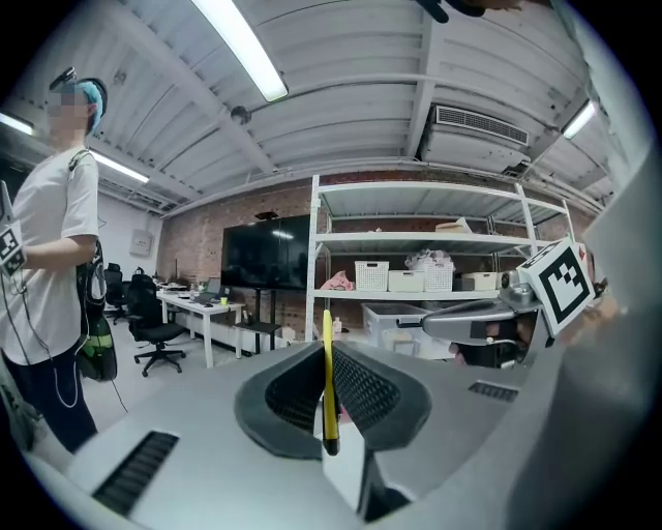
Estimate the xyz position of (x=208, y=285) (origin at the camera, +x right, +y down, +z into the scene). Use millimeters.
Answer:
(-1670, 254, 1869)

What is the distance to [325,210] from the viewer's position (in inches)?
75.04

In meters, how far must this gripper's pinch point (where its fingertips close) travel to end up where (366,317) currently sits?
1.277

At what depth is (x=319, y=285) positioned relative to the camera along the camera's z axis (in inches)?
70.14

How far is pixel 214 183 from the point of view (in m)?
2.536

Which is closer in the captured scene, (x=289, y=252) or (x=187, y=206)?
(x=289, y=252)

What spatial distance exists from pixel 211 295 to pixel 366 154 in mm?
2873

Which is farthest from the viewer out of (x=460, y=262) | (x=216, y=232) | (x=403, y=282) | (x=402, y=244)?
(x=216, y=232)

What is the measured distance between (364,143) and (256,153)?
58.81 inches

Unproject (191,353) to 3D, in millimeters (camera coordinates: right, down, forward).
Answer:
(-1933, 1233, 1629)

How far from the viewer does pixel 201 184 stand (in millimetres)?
2490

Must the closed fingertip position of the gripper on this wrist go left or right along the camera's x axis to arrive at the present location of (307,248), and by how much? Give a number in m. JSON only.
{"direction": "left", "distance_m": 0.190}

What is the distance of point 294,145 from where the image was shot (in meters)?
1.829

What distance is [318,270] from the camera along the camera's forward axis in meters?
1.815

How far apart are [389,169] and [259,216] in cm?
172.7

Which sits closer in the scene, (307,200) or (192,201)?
(307,200)

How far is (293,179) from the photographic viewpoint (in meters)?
2.073

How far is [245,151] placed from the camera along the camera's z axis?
5.476 ft

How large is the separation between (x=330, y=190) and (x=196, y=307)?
1.844 metres

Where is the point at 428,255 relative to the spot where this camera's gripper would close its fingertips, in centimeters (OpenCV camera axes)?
(77.2, -14.6, 97.2)

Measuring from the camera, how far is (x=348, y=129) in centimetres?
155.9

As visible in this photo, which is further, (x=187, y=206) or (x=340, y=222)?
(x=187, y=206)

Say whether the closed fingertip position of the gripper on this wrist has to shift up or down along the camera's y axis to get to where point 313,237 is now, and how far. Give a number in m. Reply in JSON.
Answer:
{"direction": "up", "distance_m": 0.281}

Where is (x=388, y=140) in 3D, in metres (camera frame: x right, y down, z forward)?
(0.799, -1.674, 1.647)

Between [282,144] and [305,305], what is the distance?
87.21 inches

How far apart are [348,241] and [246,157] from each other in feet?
7.285

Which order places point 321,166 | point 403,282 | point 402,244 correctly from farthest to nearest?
point 321,166, point 402,244, point 403,282
